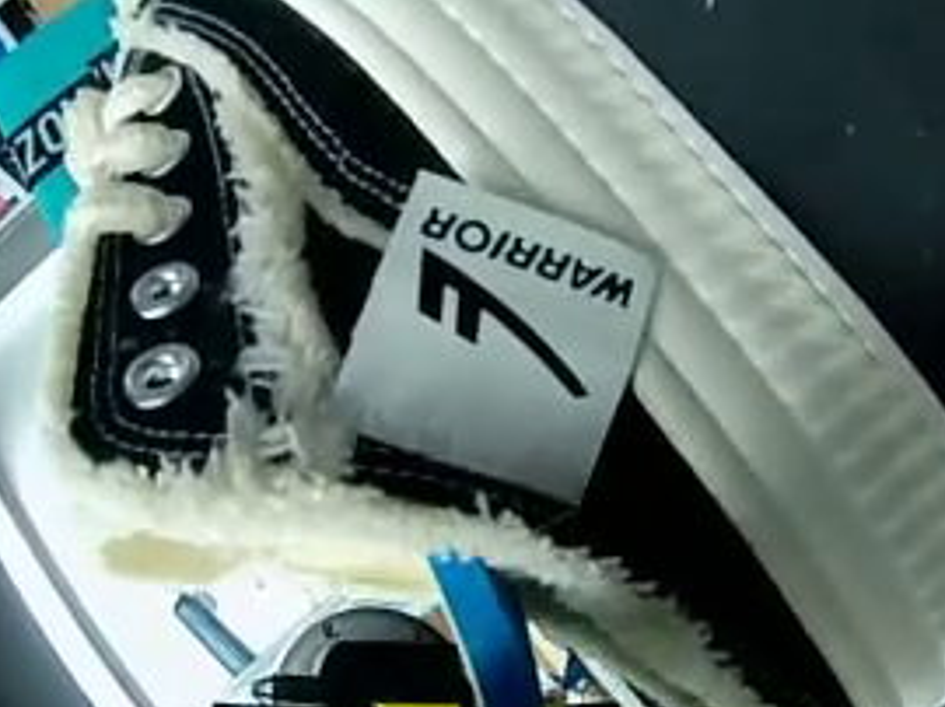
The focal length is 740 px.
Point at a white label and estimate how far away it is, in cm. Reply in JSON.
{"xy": [505, 320], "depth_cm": 10.0}
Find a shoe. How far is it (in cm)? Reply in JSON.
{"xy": [785, 554], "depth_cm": 10.0}
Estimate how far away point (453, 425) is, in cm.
10.0
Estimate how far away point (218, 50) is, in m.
0.12
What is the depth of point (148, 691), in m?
2.60
